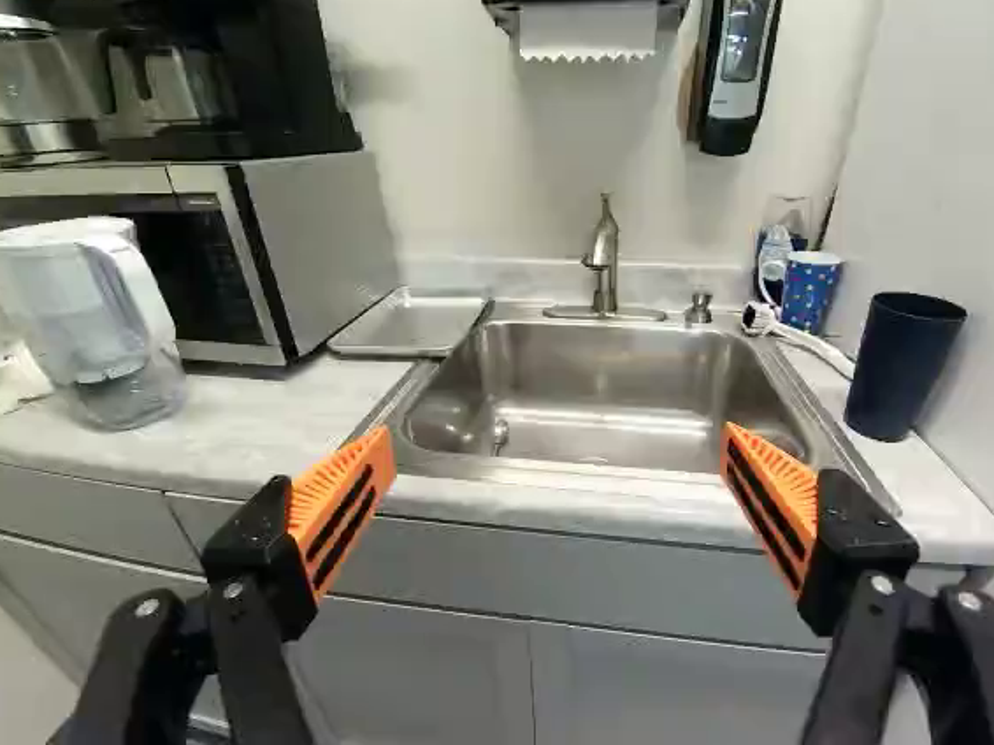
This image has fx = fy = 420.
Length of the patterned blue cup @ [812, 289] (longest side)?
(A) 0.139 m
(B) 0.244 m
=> (A) 0.139 m
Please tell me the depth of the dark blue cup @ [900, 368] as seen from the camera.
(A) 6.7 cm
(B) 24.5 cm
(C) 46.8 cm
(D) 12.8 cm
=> (C) 46.8 cm
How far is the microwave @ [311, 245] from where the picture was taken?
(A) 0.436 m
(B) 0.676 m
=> (B) 0.676 m
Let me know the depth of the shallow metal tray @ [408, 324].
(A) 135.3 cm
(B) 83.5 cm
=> (B) 83.5 cm
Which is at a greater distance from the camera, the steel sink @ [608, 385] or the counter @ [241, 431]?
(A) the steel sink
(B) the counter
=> (A) the steel sink
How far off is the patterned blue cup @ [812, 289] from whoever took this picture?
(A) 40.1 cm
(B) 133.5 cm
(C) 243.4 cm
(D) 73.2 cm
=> (D) 73.2 cm
